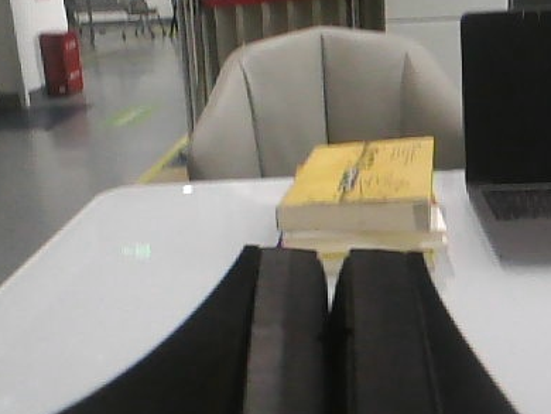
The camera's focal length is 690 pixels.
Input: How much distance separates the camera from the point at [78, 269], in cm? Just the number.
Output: 72
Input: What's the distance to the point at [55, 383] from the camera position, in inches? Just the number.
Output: 21
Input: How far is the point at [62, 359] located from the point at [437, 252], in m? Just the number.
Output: 0.33
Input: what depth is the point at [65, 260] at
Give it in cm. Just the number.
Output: 75
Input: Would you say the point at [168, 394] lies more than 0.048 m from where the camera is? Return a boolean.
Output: True
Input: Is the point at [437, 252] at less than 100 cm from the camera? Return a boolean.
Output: True
